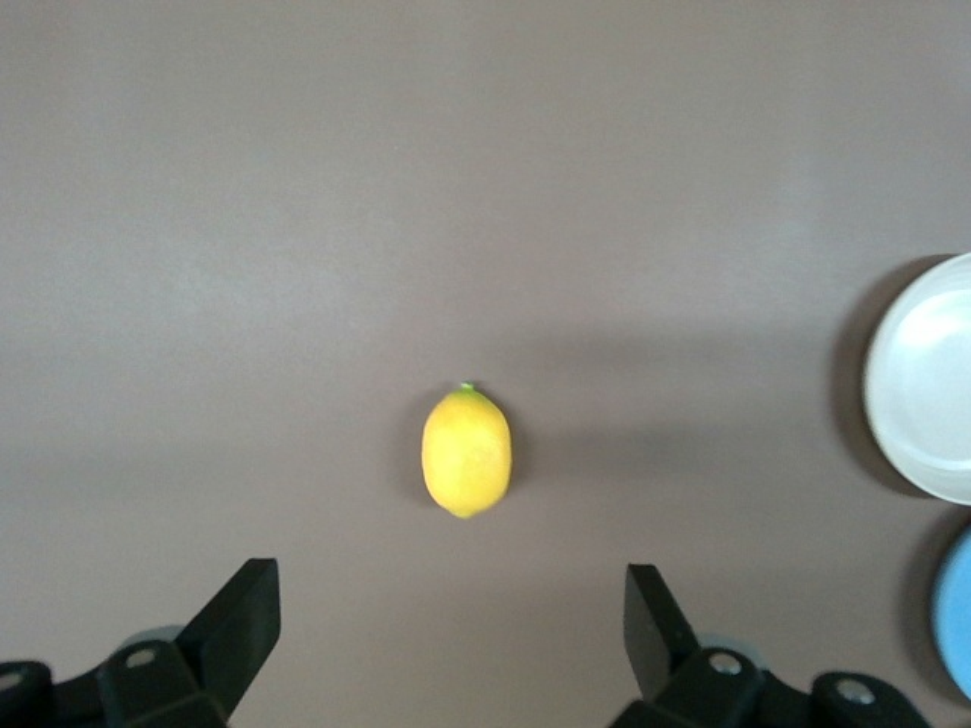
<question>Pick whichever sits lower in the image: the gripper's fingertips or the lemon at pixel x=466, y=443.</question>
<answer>The gripper's fingertips</answer>
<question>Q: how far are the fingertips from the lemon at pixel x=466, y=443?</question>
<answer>Approx. 228 mm</answer>
